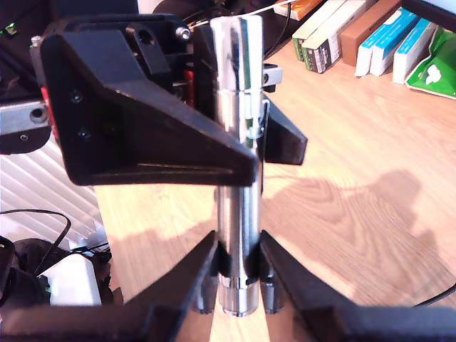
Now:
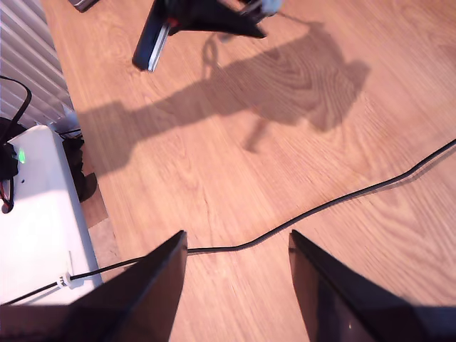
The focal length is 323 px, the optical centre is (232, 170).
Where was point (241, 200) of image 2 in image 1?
hidden
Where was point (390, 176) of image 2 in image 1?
[436, 292]
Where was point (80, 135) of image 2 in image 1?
[108, 249]
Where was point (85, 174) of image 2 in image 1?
[112, 289]
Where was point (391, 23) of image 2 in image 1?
[400, 134]
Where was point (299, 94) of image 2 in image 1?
[322, 207]
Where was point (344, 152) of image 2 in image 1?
[380, 266]
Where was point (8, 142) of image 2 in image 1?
[43, 274]
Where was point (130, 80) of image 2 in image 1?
[159, 204]
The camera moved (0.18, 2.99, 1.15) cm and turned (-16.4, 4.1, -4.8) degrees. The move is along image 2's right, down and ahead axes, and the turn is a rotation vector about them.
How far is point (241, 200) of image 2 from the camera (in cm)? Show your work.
Match in image 1: hidden, so can't triangulate
Depth ≈ 36.3 cm
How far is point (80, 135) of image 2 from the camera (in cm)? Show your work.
Match in image 1: (108, 249)
Lens distortion: small
Corrected for the turn = (108, 249) rotated by (16.4, -4.1, 4.8) degrees = (82, 144)
Shift in y = 144 - 135 = 9 px, too small to triangulate
Depth ≈ 132.5 cm
